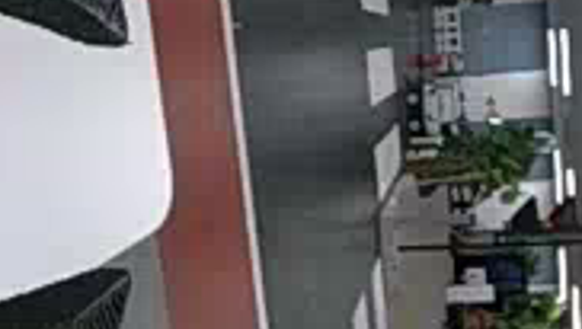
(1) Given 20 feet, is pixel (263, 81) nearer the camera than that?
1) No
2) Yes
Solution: 2)
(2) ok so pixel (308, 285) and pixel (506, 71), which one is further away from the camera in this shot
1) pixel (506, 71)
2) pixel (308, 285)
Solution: 1)
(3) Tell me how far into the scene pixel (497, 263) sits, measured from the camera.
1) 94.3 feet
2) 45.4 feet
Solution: 2)
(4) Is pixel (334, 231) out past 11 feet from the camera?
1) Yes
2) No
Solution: 1)
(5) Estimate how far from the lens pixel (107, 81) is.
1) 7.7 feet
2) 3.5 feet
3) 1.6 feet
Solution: 3)
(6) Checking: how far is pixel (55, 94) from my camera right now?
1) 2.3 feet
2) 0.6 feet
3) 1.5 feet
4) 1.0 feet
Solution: 3)
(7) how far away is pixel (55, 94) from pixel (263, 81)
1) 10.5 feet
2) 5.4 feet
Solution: 1)
